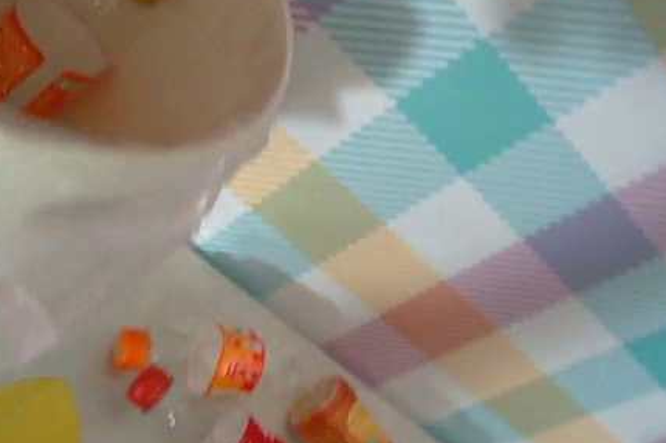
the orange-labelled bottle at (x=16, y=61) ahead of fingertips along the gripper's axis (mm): 260
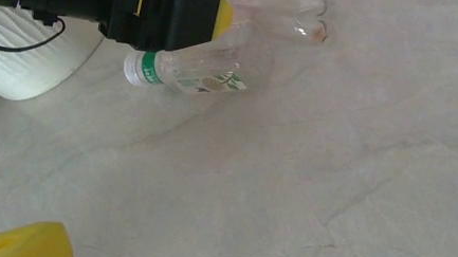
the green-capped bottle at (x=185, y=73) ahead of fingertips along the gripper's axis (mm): 309
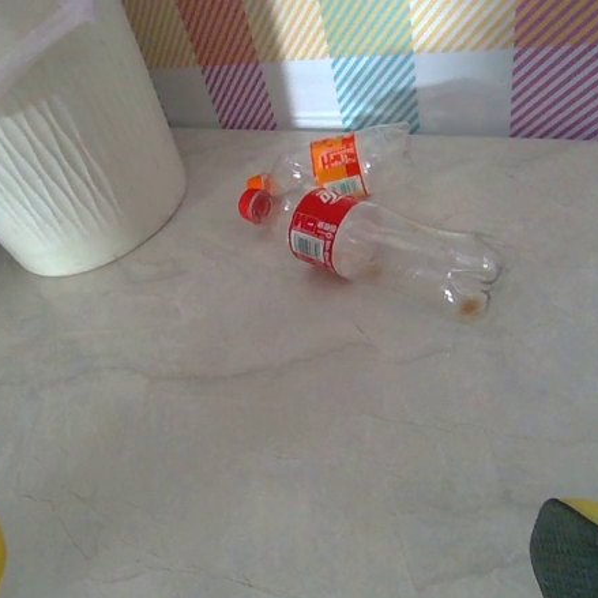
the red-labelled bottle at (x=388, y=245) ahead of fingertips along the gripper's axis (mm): 309
